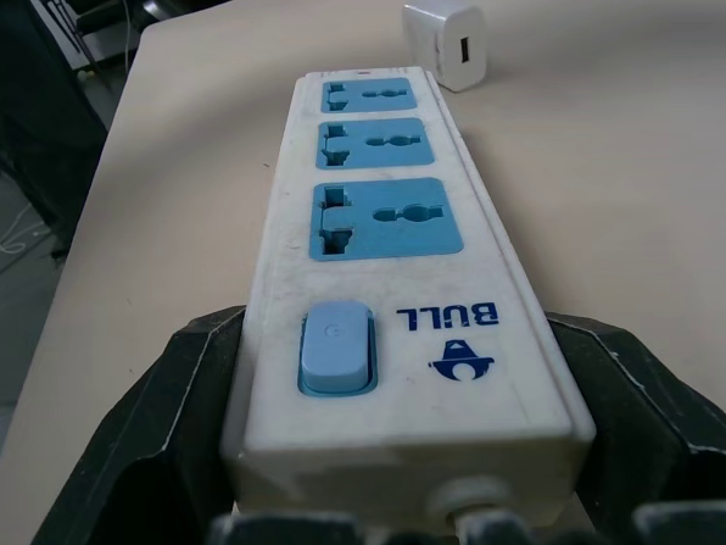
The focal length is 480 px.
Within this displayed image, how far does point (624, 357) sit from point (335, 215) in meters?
0.06

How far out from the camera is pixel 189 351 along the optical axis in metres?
0.07

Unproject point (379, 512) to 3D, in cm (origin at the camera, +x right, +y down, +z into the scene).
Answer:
(0.2, 3.6, 7.1)

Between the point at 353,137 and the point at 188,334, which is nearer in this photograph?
the point at 188,334

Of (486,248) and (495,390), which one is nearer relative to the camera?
(495,390)

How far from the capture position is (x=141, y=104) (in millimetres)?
338

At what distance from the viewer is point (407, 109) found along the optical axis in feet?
0.51

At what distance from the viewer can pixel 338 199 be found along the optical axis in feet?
0.39

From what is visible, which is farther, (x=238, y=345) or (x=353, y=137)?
(x=353, y=137)

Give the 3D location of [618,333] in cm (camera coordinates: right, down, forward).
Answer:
(4.0, 0.9, 7.5)

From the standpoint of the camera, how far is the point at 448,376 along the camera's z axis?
0.238ft

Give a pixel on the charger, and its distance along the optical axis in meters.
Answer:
(445, 40), 0.221 meters

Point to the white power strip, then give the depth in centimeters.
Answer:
(395, 290), 8.7 centimeters

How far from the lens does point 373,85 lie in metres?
0.17

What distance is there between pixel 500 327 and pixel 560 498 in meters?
0.03

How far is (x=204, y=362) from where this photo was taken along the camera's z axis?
70mm

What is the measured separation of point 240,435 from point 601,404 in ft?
0.17

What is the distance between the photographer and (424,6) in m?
0.23

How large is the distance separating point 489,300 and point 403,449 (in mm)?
31
